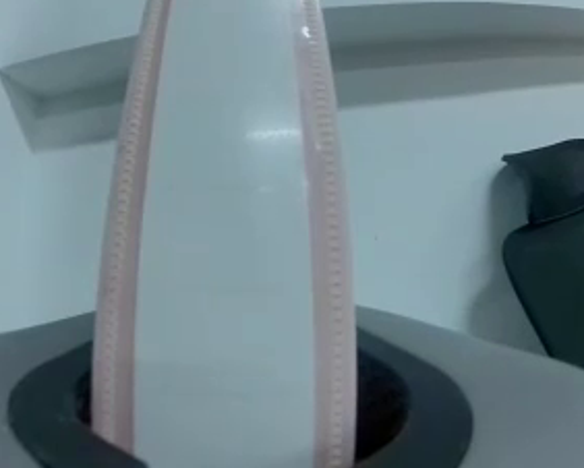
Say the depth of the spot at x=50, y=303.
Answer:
The spot at x=50, y=303 has a depth from the camera of 57.7 cm.
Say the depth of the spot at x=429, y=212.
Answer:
The spot at x=429, y=212 has a depth from the camera of 66.0 cm.
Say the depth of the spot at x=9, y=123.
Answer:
The spot at x=9, y=123 has a depth from the camera of 50.3 cm.
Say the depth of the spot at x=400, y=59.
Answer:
The spot at x=400, y=59 has a depth from the camera of 67.9 cm.
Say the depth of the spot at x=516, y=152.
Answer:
The spot at x=516, y=152 has a depth from the camera of 69.4 cm.
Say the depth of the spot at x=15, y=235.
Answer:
The spot at x=15, y=235 has a depth from the camera of 54.7 cm.
